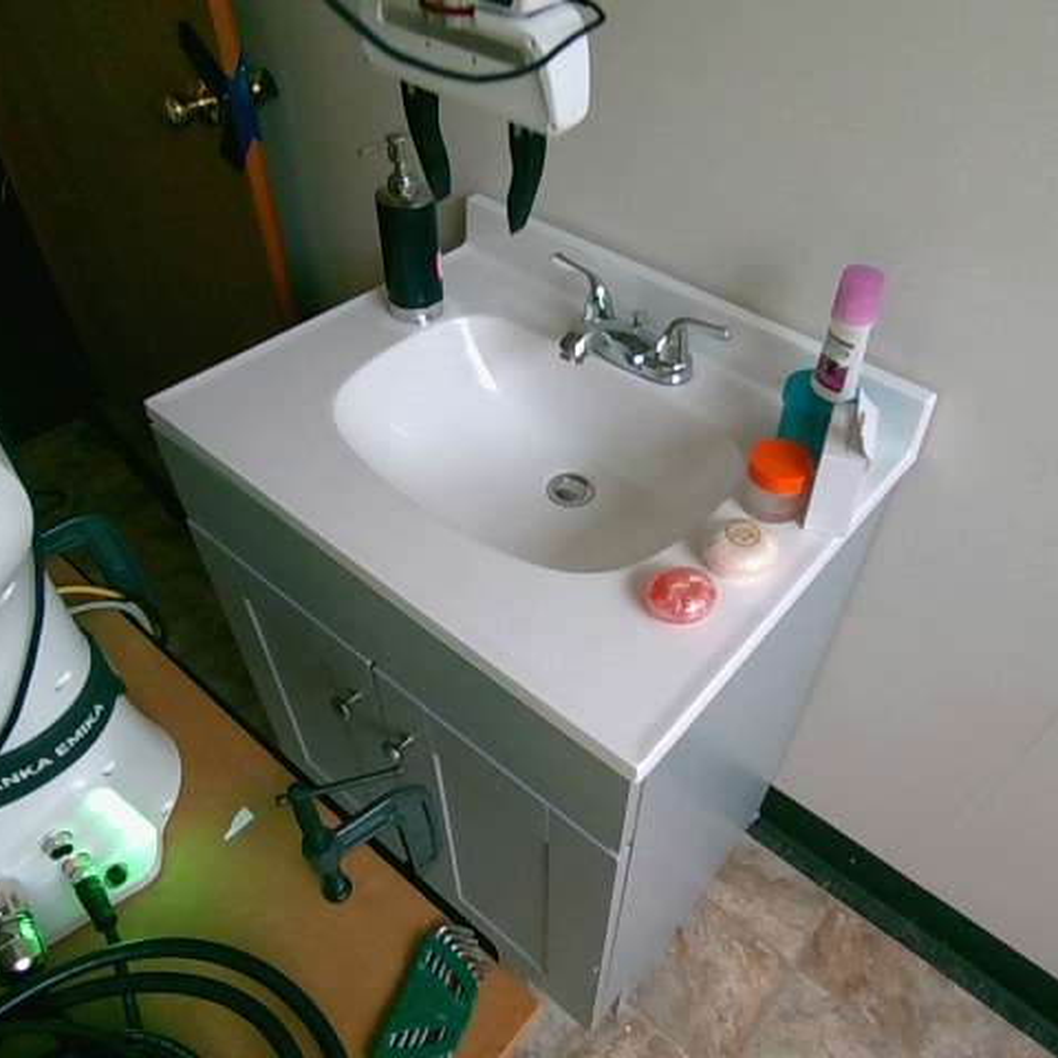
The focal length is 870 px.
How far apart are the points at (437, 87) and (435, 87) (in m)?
0.002
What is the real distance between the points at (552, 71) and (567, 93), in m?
0.023
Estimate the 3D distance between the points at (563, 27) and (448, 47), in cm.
10.7
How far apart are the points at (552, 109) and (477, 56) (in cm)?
7.9
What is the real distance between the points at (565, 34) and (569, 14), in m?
0.016
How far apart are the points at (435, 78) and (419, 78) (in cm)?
1.8
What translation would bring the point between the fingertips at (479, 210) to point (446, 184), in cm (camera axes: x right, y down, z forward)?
-3.1, -2.6, 0.5
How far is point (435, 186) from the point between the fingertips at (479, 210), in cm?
4.6
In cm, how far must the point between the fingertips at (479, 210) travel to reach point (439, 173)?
4.7
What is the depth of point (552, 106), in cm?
66.5
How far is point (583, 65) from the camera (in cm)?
66.8
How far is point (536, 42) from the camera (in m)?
0.637
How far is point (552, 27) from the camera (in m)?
0.630
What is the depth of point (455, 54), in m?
0.693
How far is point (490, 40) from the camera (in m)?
0.652
